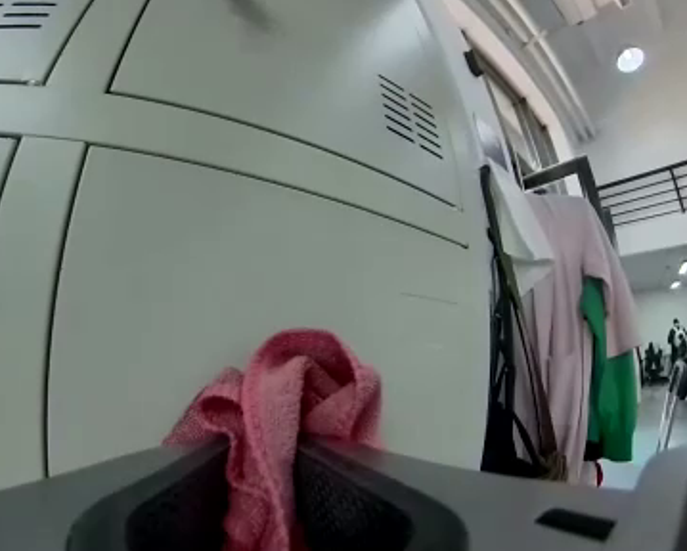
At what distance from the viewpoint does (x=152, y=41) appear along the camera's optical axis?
0.360 ft

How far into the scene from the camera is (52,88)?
76 mm

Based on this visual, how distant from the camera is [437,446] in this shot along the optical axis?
0.189 metres

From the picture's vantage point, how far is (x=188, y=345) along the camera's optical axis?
10.0 centimetres

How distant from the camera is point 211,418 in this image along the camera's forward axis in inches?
3.32

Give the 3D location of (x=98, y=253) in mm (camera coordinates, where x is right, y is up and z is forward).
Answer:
(-91, 10, 83)

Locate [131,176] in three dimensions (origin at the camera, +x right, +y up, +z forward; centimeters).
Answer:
(-8.5, 4.4, 9.6)

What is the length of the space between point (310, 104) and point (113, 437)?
20.2 cm

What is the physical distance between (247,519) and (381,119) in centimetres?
24.4

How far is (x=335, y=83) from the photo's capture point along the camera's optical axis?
186mm

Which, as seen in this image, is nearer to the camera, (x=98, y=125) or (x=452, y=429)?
(x=98, y=125)

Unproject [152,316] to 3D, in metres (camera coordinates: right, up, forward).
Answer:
(-0.072, -0.015, 0.093)

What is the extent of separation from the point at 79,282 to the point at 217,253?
0.189 ft

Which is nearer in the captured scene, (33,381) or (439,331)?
(33,381)

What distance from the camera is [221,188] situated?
121mm

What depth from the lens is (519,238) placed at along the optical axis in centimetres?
79.0

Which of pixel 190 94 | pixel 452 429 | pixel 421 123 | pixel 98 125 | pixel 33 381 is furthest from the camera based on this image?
pixel 421 123

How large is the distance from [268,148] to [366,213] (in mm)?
68

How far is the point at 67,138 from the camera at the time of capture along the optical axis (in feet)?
0.261

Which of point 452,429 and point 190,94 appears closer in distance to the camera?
point 190,94

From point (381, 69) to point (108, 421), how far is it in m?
0.301

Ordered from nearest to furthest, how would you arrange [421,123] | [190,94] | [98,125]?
[98,125], [190,94], [421,123]

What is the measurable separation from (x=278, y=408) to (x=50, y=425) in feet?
0.285
